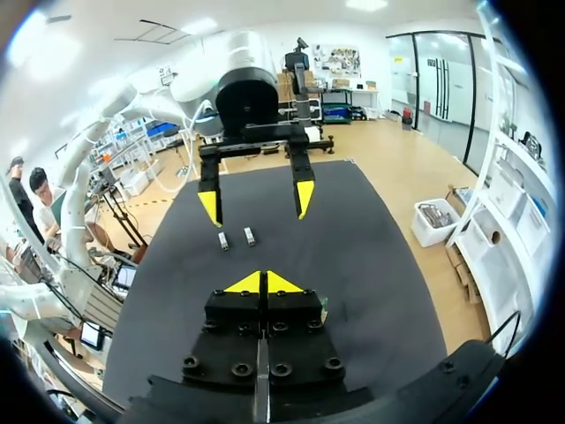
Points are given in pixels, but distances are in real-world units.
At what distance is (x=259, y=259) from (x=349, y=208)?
0.261 metres

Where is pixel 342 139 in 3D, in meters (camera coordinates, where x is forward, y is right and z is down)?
(2.689, 1.163, -1.067)

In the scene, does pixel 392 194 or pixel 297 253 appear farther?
pixel 392 194

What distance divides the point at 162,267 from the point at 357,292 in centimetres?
44.3

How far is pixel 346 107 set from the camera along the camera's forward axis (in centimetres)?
306.5

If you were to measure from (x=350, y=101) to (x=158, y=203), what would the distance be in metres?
3.917

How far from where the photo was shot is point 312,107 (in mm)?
2821

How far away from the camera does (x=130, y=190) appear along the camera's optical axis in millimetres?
2434

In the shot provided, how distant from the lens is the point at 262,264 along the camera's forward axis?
0.374m

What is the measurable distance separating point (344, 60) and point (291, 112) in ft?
6.364

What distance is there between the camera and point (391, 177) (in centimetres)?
175.2

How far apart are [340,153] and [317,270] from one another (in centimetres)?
231.1

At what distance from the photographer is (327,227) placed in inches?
16.64

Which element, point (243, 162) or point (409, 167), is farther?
point (243, 162)

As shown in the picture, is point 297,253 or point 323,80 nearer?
point 297,253

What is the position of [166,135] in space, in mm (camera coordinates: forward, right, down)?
(2257, -1499, -1015)

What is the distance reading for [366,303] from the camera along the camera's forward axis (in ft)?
0.866

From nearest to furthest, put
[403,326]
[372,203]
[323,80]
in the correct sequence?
1. [403,326]
2. [372,203]
3. [323,80]

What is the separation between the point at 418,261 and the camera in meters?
0.976

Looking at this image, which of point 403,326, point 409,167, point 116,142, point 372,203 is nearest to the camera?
point 403,326

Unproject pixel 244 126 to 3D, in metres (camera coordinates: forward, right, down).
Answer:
(0.209, -0.030, -0.095)

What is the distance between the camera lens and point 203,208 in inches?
21.85

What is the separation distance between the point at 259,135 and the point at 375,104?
4.542m
